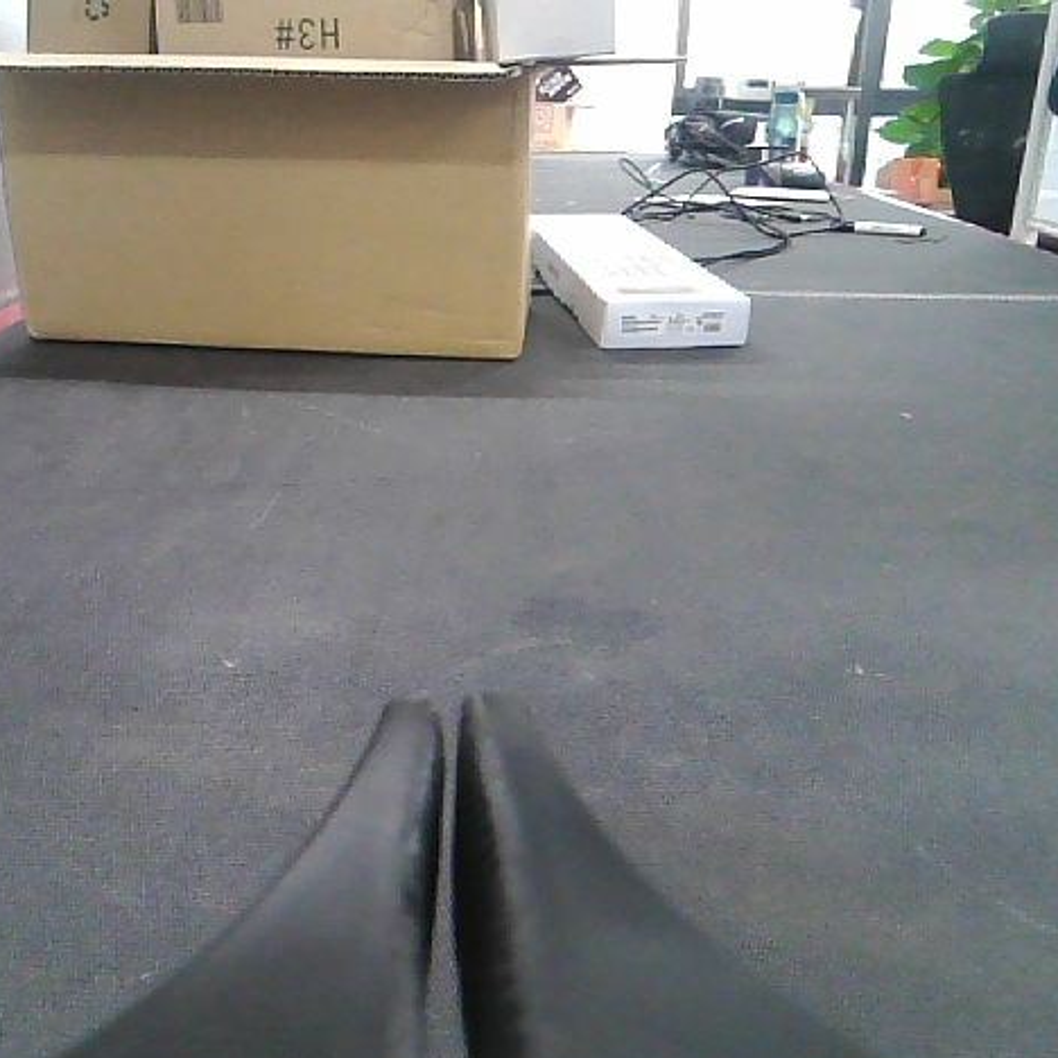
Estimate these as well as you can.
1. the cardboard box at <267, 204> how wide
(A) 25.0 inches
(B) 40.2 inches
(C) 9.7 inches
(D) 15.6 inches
C
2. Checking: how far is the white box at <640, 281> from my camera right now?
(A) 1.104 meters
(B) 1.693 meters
A
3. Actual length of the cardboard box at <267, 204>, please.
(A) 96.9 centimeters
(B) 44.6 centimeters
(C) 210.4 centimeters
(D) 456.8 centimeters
B
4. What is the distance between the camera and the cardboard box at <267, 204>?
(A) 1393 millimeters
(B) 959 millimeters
B
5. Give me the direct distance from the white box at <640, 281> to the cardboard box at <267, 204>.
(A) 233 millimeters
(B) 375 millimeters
B
